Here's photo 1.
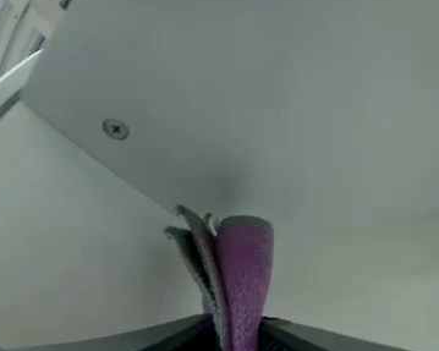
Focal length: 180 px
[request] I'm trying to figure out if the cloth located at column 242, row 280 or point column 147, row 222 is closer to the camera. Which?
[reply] The cloth located at column 242, row 280.
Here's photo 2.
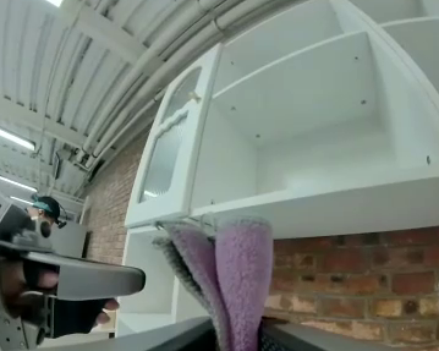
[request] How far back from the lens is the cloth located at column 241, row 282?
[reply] 81 mm.
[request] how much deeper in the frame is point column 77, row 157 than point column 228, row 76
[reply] 2107 mm.
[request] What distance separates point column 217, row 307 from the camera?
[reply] 75 mm.
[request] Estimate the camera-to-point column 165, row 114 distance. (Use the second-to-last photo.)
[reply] 100 mm.
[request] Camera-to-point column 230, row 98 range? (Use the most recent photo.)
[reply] 485 mm.
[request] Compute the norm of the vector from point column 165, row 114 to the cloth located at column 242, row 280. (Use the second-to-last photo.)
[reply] 95 mm.
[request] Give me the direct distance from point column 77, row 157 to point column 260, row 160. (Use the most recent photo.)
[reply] 3249 mm.
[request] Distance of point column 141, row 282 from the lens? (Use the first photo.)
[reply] 119 mm.
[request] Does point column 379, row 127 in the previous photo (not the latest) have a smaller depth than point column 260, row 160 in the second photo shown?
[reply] Yes.
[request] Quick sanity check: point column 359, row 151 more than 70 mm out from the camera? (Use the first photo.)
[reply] Yes.
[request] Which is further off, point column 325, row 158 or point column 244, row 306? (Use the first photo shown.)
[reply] Point column 325, row 158.
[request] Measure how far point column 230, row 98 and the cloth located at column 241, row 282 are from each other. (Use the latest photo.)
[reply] 478 mm.
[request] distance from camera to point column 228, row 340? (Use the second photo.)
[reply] 66 mm.
